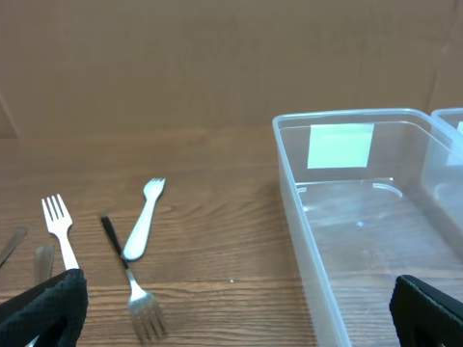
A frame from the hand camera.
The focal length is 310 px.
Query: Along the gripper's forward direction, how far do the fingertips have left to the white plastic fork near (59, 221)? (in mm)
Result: 248 mm
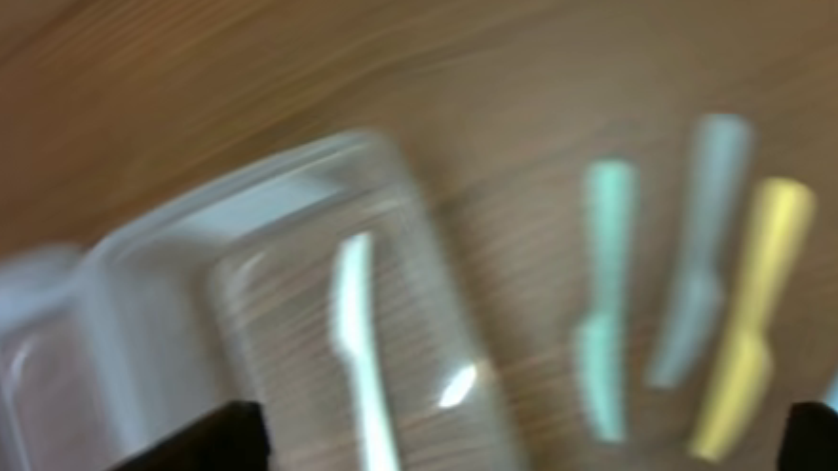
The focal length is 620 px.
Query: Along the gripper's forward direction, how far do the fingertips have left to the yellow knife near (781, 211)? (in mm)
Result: 272 mm
